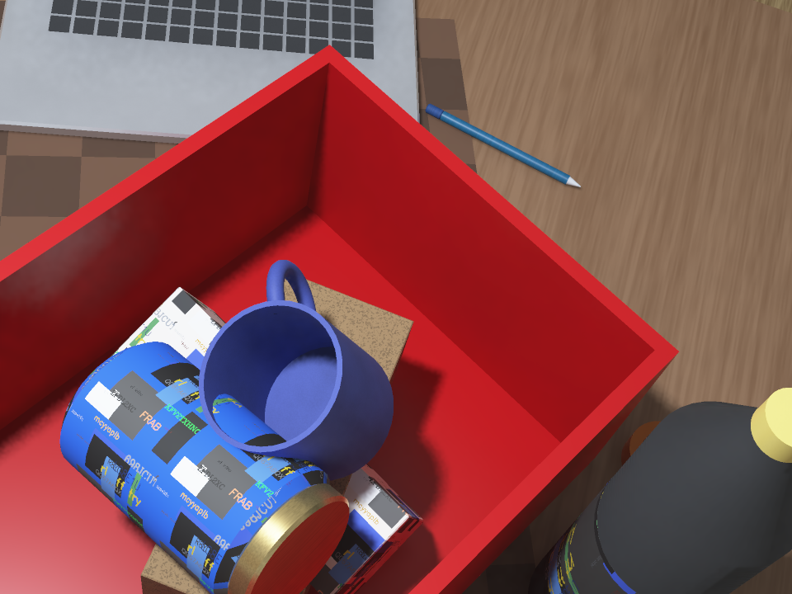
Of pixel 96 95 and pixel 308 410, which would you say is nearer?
pixel 308 410

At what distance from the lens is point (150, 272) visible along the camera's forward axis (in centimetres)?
79.0

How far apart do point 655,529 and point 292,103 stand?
36.2 centimetres

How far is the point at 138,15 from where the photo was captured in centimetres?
96.7

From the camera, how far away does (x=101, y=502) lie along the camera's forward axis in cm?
77.3

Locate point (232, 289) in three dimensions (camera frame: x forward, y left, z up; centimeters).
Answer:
(86.6, 12.0, 0.5)

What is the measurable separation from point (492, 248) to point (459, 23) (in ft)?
1.138

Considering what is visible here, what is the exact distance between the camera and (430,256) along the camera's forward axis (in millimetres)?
823

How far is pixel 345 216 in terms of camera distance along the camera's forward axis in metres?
0.878

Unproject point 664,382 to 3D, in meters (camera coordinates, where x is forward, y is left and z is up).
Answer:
(0.888, -0.202, -0.064)

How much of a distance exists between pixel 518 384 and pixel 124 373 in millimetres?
305

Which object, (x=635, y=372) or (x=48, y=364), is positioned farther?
(x=48, y=364)

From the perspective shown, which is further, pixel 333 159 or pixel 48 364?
pixel 333 159

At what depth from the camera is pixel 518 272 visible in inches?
29.73

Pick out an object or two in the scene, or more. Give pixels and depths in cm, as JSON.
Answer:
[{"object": "jar", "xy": [200, 476], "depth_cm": 61.1}, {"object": "mug", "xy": [299, 379], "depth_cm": 70.9}]

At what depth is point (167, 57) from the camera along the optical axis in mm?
952

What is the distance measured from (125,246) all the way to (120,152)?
0.200 meters

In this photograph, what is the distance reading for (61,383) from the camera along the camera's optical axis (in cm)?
80.7
